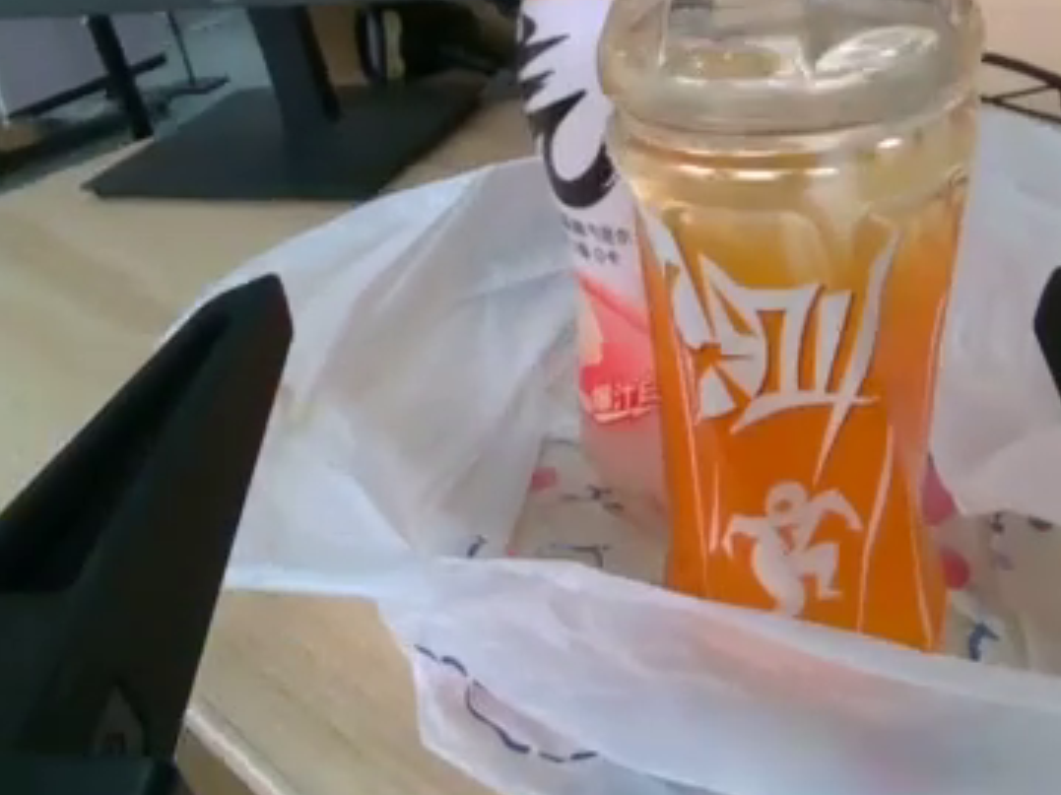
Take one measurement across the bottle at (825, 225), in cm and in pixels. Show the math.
Real size ≈ 5.9 cm
Opposite edges: (644, 214), (956, 234)
Size in pixels = sqrt((956 - 644)^2 + (234 - 214)^2) = 313 px
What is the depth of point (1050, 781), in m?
0.196
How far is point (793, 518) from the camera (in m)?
0.210
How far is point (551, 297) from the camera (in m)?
0.387
